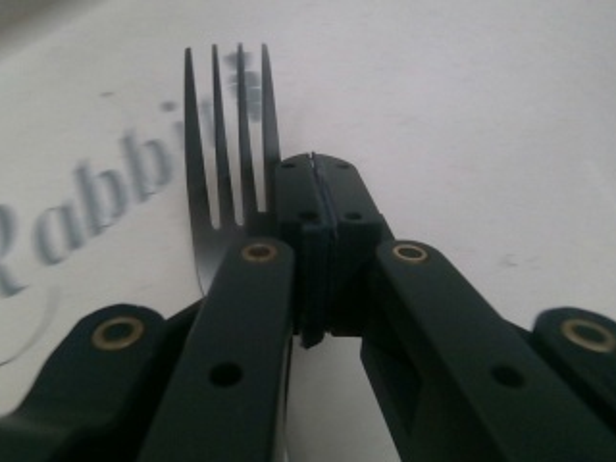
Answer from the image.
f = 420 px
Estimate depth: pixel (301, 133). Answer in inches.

4 in

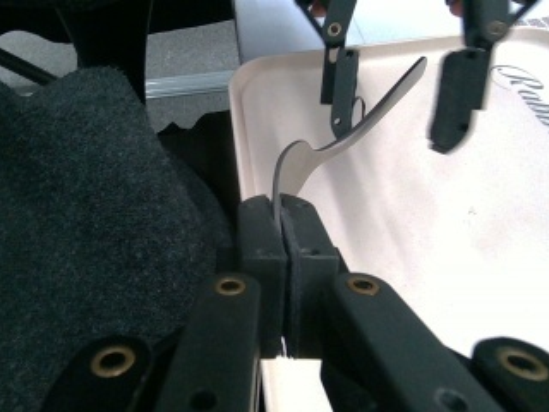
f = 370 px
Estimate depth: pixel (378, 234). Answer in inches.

9 in

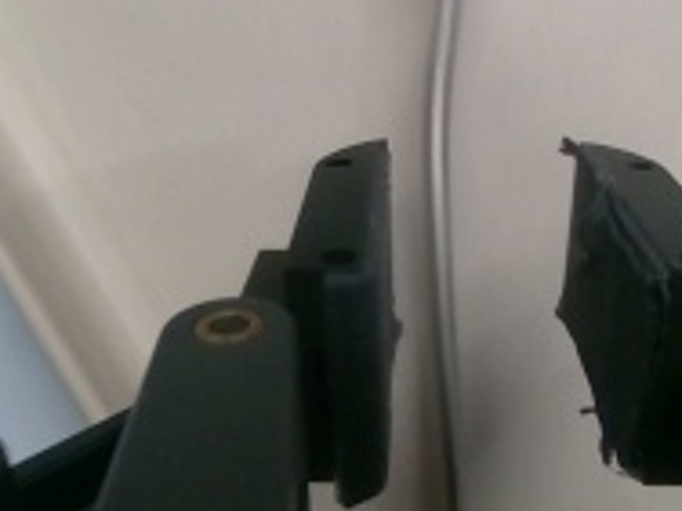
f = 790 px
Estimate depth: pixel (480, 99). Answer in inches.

5 in

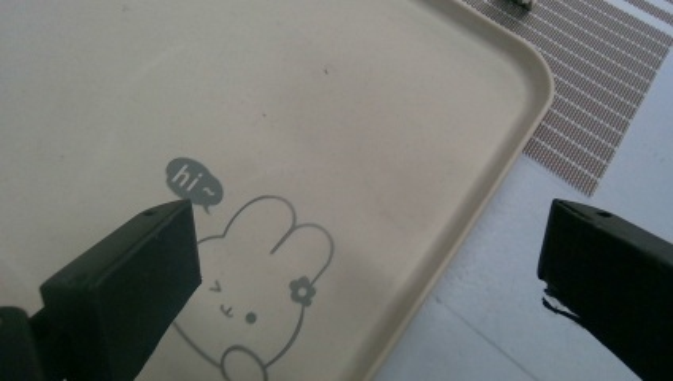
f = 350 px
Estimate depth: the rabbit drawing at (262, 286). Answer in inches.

6 in

